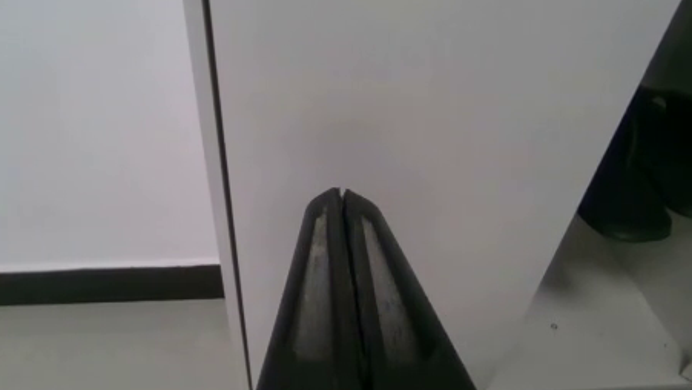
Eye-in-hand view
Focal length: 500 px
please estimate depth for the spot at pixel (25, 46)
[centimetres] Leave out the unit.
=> 53.6
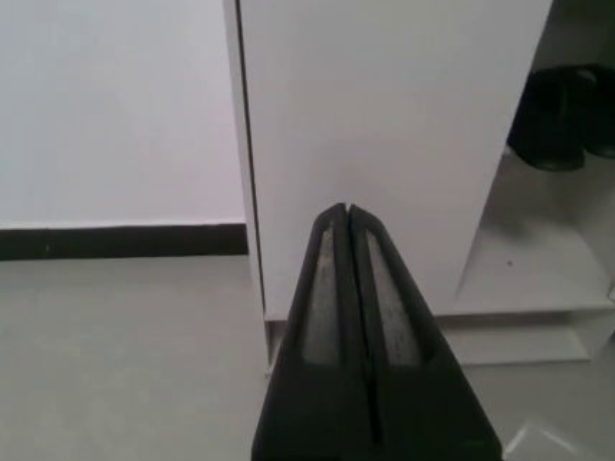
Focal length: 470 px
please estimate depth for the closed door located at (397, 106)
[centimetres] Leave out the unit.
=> 44.5
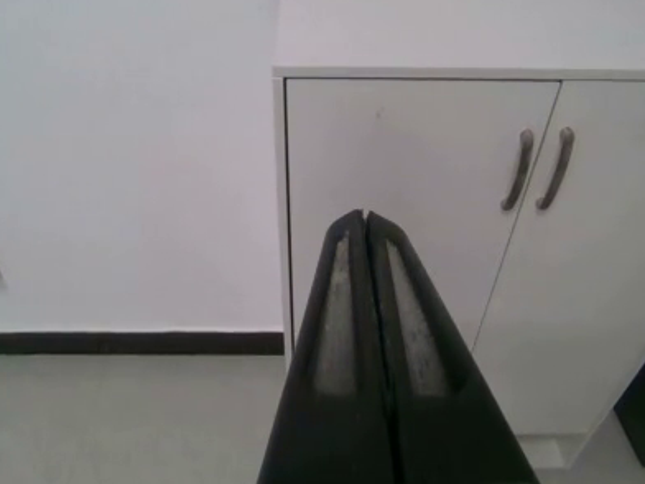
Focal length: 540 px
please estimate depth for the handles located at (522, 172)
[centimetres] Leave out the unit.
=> 56.5
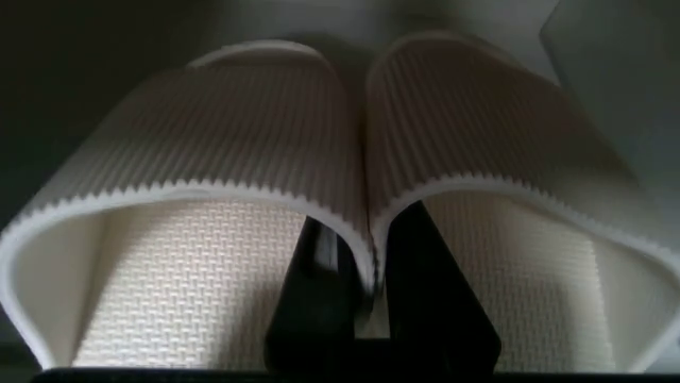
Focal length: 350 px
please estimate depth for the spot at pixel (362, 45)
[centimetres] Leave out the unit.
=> 26.6
